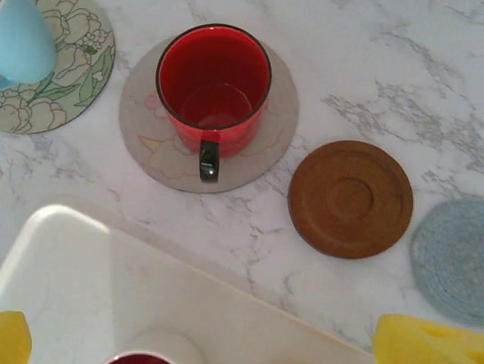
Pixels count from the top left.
**Question:** Which direction, right or left, would a robot push the floral coaster at column 43, row 106 to get it to the red cup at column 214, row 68? Format: JSON
**Answer:** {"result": "right"}

**Question:** Gripper should avoid the red cup. Up or down in the image? Format: JSON
**Answer:** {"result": "down"}

